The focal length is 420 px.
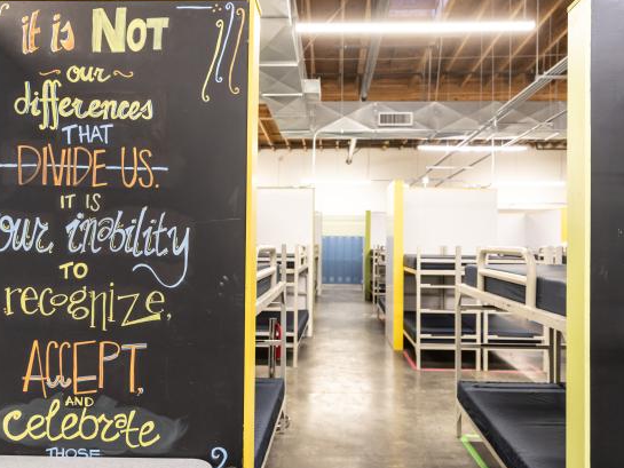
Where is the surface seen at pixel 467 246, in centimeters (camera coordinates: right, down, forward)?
(236, 19, 627)

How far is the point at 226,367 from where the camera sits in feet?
5.34

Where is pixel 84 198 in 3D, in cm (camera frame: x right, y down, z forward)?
(-89, -14, 166)

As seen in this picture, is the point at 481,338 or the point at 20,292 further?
the point at 481,338

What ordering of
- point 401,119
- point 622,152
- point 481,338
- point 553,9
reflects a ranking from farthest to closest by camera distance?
point 401,119
point 553,9
point 481,338
point 622,152

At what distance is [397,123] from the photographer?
7.59 metres

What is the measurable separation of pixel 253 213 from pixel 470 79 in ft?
29.5

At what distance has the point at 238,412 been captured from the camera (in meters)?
1.62

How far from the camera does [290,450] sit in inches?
122

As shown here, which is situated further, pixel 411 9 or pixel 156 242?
pixel 411 9

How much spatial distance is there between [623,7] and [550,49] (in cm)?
734

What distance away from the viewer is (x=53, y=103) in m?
1.67

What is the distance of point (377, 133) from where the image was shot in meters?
7.76

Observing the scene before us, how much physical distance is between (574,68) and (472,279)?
6.13 feet

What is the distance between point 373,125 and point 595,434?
6.71 metres

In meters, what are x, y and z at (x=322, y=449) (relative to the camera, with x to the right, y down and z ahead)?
(0.08, 1.62, 3.12)

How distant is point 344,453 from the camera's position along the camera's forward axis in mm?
3052

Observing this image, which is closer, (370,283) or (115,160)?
(115,160)

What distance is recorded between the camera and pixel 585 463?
4.99ft

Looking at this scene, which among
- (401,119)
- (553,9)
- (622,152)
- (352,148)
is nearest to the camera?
(622,152)

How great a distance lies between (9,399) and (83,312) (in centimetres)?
44

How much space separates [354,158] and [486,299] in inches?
435

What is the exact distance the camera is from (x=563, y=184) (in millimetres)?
10868
